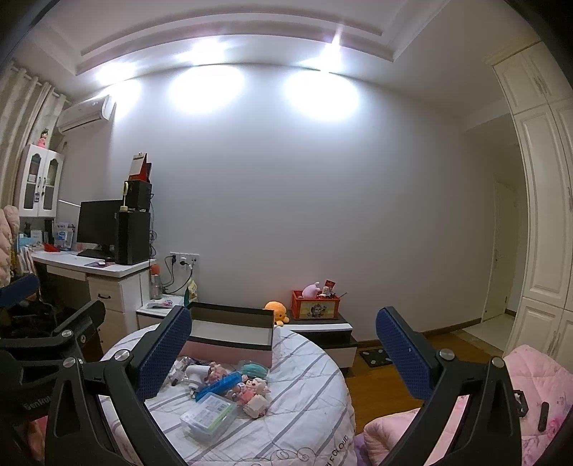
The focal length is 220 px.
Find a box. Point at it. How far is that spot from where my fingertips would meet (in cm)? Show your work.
Where the fingertips would meet: pixel (284, 306), depth ≈ 12.9 cm
Box: pixel (311, 309), depth ≈ 150.8 cm
Forward = object depth - fingertip depth = 150.8 - 12.9 = 137.9 cm
Right of the fingertips ≈ 20.5 cm
Down from the fingertips ≈ 42.0 cm
Straight-line distance = √(forward² + right² + down²) = √(137.9² + 20.5² + 42.0²) = 145.6 cm
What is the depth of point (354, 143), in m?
1.693
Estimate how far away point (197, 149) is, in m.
1.562
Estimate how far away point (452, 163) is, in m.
1.822
